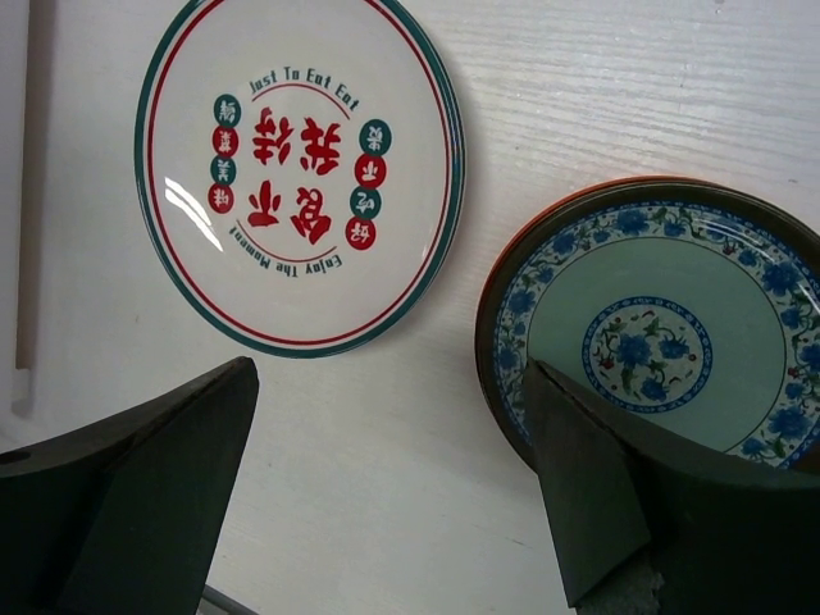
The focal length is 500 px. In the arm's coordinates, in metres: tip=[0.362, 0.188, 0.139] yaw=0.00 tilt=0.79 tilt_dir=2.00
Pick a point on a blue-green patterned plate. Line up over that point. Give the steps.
Blue-green patterned plate: at (668, 294)
Spot straight below the gripper: (477, 314)
Error right in the picture ≈ 0.082 m
Error up in the picture ≈ 0.014 m
Picture right, in the arm's axes = (cos(yaw), sin(yaw)) = (cos(0.00), sin(0.00)) = (1.000, 0.000)
Picture up, in the arm's axes = (-sin(yaw), cos(yaw)) = (0.000, 1.000)
Move = error right × picture right + error up × picture up = 0.082 × (1.000, 0.000) + 0.014 × (0.000, 1.000) = (0.082, 0.014) m
New position = tip + move = (0.362, 0.188) + (0.082, 0.014) = (0.444, 0.202) m
Distance to move = √(0.082² + 0.014²) = 0.083 m
Lined up before moving (within 0.02 m)? 0.083 ≥ 0.02, so no
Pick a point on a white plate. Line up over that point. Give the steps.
White plate: at (300, 141)
Spot straight below the gripper: (477, 314)
Error right in the picture ≈ -0.103 m
Error up in the picture ≈ 0.085 m
Picture right, in the arm's axes = (cos(yaw), sin(yaw)) = (cos(0.00), sin(0.00)) = (1.000, 0.000)
Picture up, in the arm's axes = (-sin(yaw), cos(yaw)) = (0.000, 1.000)
Move = error right × picture right + error up × picture up = -0.103 × (1.000, 0.000) + 0.085 × (0.000, 1.000) = (-0.103, 0.085) m
New position = tip + move = (0.362, 0.188) + (-0.103, 0.085) = (0.259, 0.273) m
Distance to move = √((-0.103)² + 0.085²) = 0.134 m
Lined up before moving (within 0.02 m)? 0.134 ≥ 0.02, so no
